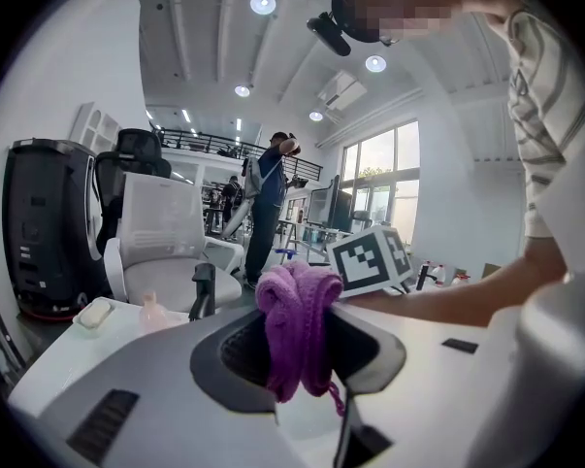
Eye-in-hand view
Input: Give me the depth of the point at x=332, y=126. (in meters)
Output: I'd estimate 5.215 m.
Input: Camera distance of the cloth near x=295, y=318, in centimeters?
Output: I'd say 8.8 cm.
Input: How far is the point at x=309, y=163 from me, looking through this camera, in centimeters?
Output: I'd say 586.9 cm.
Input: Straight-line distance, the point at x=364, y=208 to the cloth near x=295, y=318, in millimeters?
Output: It's about 5251 mm.
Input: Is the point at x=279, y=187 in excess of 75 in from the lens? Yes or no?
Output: No
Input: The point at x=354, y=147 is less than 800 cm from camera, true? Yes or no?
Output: Yes
